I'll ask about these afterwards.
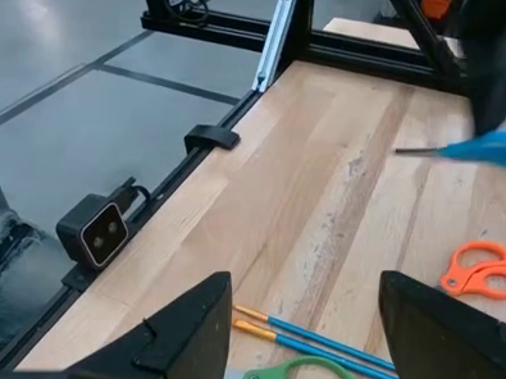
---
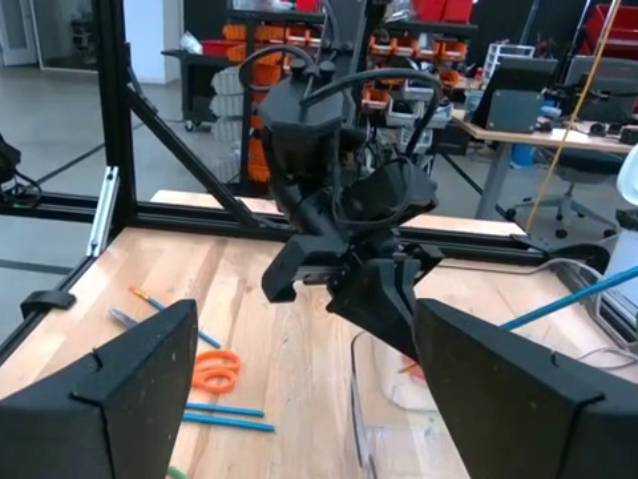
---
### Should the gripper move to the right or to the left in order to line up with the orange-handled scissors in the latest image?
left

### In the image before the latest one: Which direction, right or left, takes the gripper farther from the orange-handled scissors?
left

